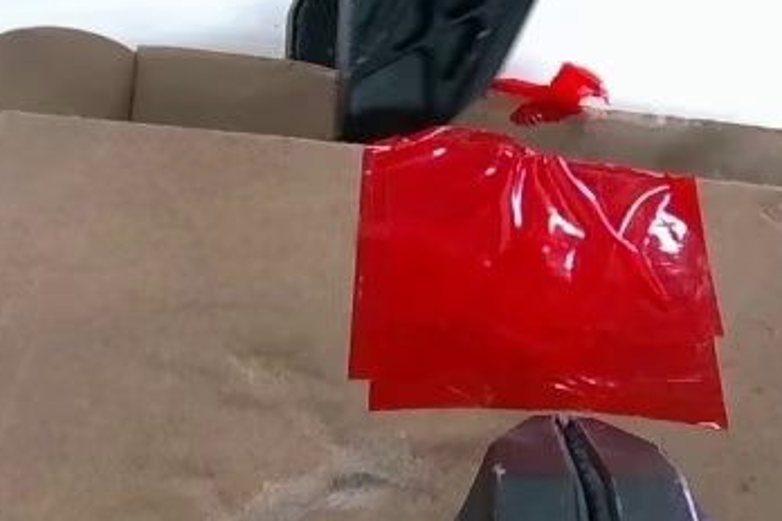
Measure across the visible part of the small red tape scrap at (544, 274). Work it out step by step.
Actual size ≈ 4.8 cm
Endpoints: (358, 266), (710, 282)
Apparent size = √((710 - 358)² + (282 - 266)²) = 352 px
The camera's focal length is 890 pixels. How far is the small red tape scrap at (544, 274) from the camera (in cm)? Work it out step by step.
Distance from the camera = focal length × actual size / apparent size = 890 × 4.8 / 352 = 12.1 cm
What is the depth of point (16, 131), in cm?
11.8
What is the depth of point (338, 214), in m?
0.114
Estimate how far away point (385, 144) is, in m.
0.122
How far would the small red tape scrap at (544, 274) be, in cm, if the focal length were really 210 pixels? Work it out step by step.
Distance from the camera = focal length × actual size / apparent size = 210 × 4.8 / 352 = 2.9 cm
